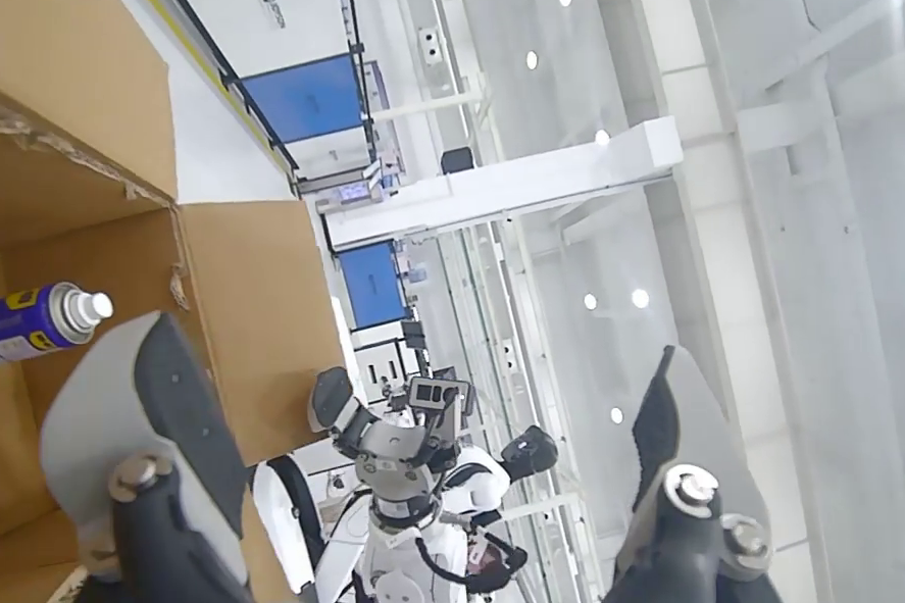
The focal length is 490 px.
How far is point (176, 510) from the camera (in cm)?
7.6
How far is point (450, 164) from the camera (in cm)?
592.8
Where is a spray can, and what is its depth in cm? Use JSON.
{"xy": [6, 323], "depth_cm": 30.2}
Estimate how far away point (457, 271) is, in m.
7.098
